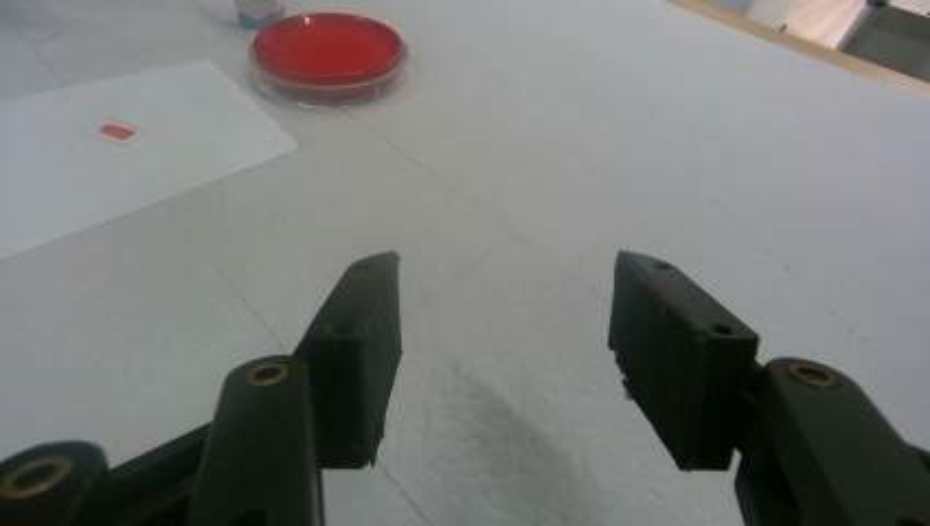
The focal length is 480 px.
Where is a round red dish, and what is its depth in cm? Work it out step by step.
Position in the image: (327, 55)
Endpoints: (253, 56), (404, 56)
Size in pixels = 404 - 253 = 151 px
Actual size ≈ 7.4 cm
Distance from the camera = focal length × actual size / size in pixels = 480 × 7.4 / 151 = 23.5 cm
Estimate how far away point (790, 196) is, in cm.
21.7
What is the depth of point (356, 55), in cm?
24.2
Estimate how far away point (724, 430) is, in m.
0.071
